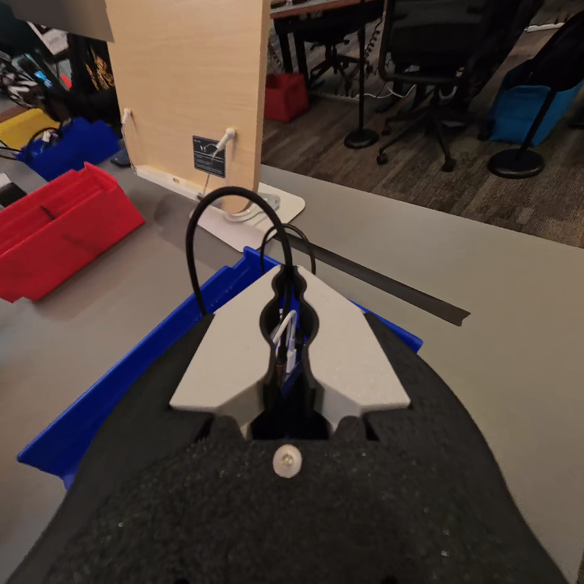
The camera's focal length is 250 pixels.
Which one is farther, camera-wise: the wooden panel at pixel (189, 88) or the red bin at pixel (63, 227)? the red bin
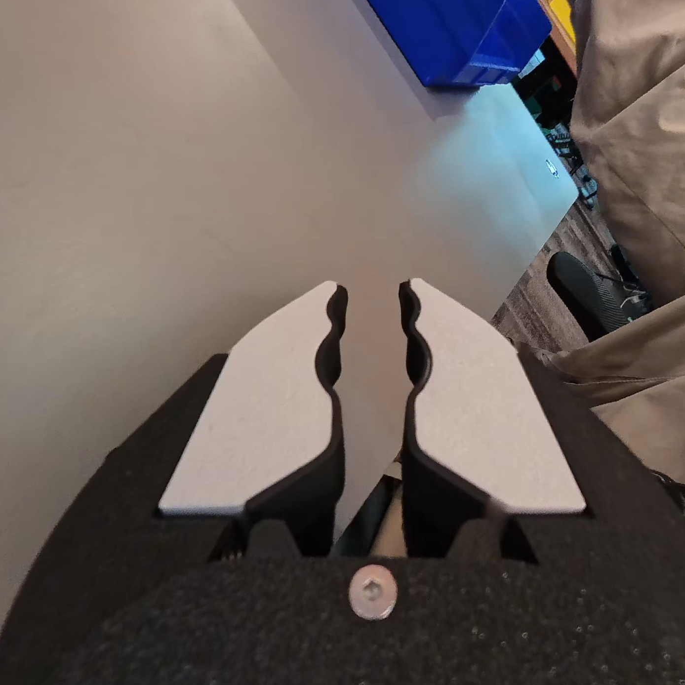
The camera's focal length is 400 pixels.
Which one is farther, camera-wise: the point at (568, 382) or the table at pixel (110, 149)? the point at (568, 382)
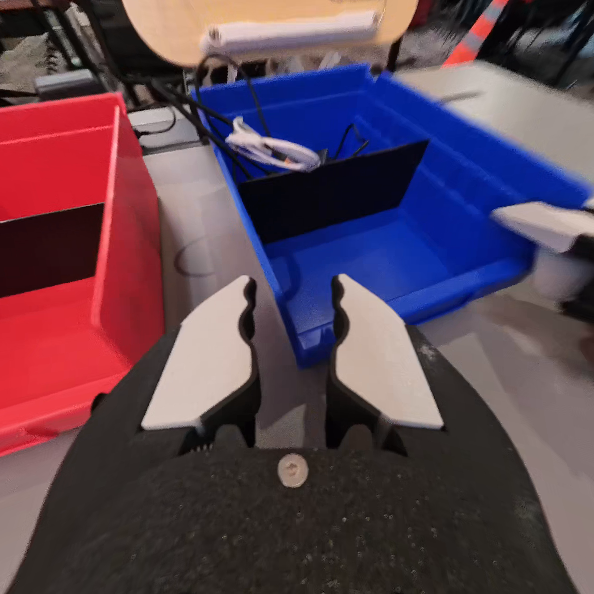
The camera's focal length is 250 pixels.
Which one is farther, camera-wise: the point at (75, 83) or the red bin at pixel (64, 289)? the point at (75, 83)
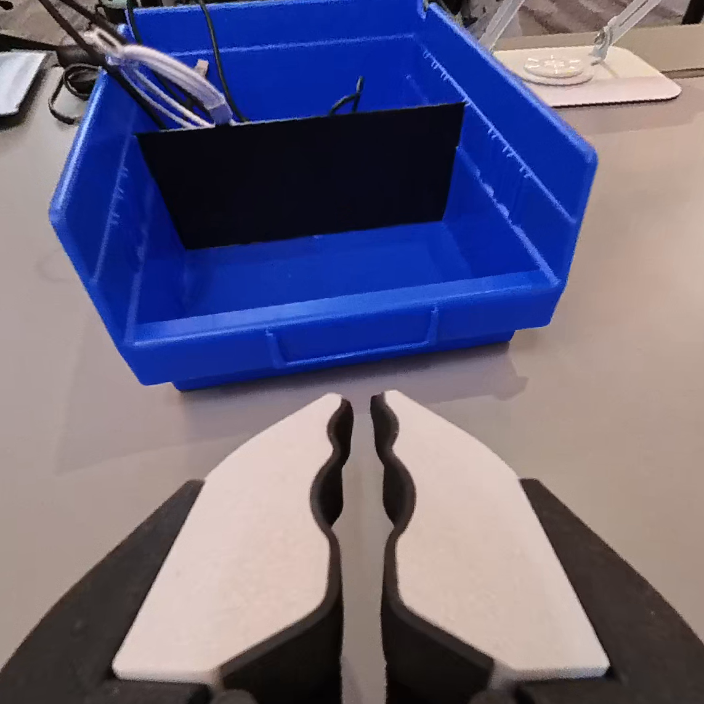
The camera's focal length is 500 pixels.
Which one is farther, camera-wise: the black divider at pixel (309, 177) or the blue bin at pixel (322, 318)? the black divider
